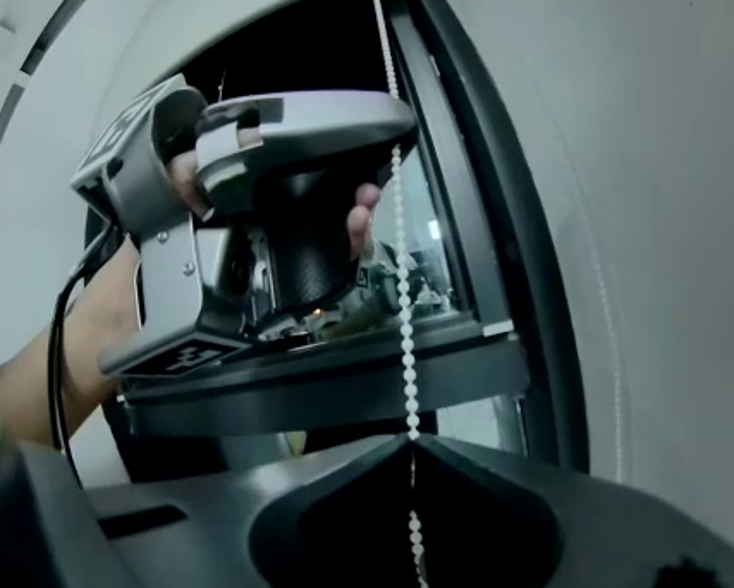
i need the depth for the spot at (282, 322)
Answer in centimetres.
13.9 centimetres.
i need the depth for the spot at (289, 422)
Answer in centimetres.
The spot at (289, 422) sits about 32.8 centimetres away.
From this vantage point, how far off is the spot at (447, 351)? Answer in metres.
It's 0.278 metres away.
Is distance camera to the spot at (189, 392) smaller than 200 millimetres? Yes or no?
no
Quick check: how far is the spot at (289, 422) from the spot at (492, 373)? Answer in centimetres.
26.9 centimetres
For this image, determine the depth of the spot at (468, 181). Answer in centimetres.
Roughly 26.4 centimetres.
